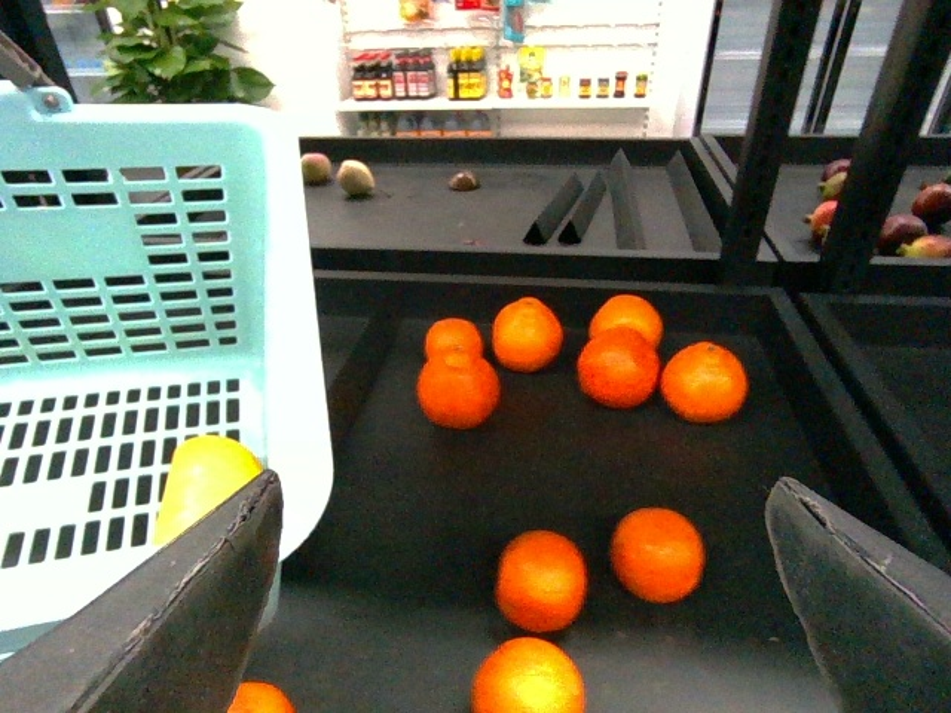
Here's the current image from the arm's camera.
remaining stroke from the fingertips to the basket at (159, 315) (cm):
29
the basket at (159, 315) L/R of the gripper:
left
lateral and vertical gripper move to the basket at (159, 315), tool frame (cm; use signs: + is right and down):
-23, 11
